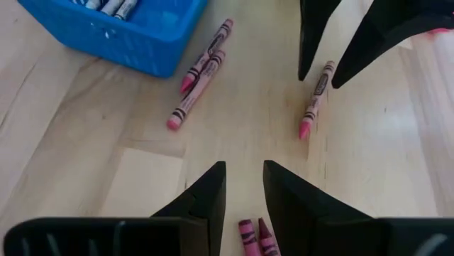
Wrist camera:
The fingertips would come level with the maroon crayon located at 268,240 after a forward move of 1.3 cm.
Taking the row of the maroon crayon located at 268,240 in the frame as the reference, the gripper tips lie above it.
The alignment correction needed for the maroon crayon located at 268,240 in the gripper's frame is 1.6 cm right and 5.8 cm down.
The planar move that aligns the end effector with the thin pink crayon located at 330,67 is 8.9 cm right and 3.4 cm up.
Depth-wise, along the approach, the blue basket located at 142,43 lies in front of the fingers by 5.8 cm.
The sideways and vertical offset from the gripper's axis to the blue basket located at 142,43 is 6.3 cm left and 5.6 cm up.
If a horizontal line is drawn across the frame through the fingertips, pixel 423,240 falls below it.
